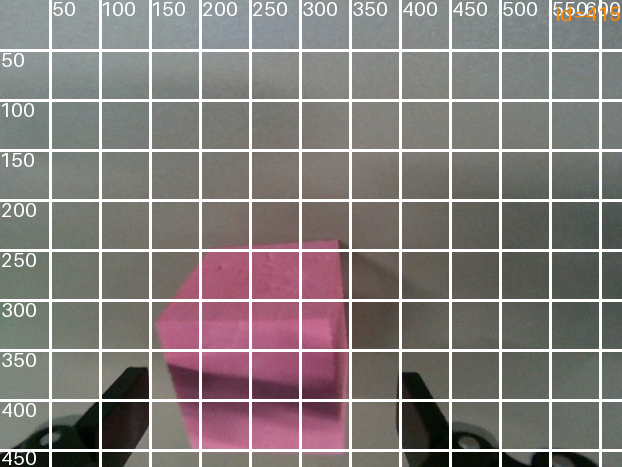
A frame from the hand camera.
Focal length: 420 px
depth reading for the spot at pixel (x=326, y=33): 15.0 centimetres
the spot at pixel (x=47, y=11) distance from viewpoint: 15.8 centimetres
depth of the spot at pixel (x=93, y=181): 18.3 centimetres
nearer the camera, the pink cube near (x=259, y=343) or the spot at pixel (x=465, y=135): the pink cube near (x=259, y=343)
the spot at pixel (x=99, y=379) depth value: 22.9 centimetres
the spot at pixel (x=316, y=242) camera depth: 18.0 centimetres
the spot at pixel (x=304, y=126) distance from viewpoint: 16.3 centimetres
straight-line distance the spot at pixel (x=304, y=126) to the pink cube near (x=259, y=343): 8.3 centimetres
